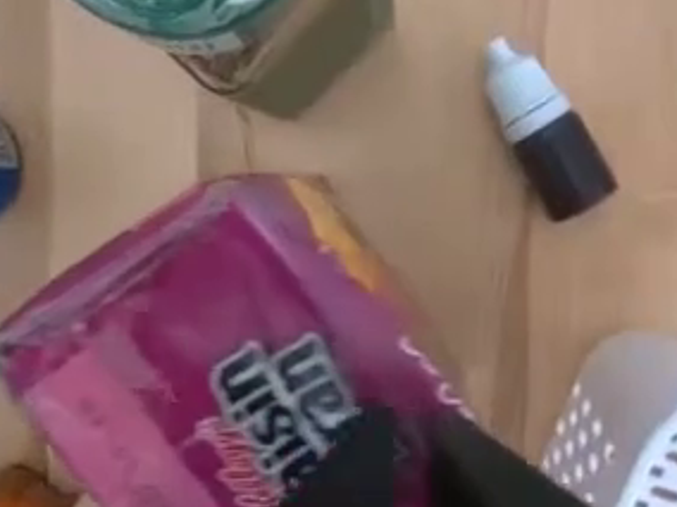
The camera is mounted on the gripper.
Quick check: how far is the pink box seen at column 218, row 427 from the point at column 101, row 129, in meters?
about 0.142 meters
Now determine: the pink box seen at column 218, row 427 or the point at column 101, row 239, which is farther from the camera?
the point at column 101, row 239
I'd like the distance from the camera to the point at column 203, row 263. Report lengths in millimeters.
about 95 millimeters
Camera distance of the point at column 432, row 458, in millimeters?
about 96 millimeters
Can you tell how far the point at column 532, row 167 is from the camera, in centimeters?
about 19.5 centimeters
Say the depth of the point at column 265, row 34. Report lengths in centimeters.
about 11.3 centimeters
